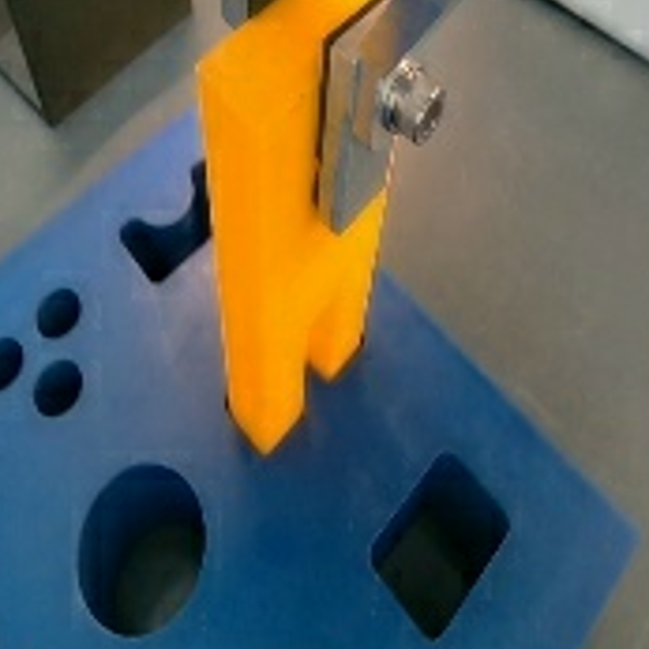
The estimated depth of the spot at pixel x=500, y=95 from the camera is 35.8 centimetres.
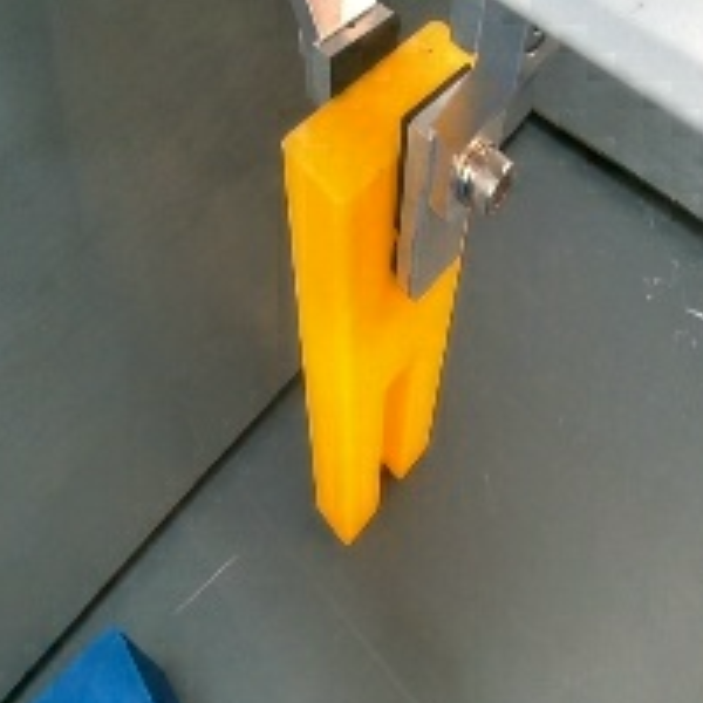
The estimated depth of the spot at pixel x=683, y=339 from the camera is 27.8 centimetres.
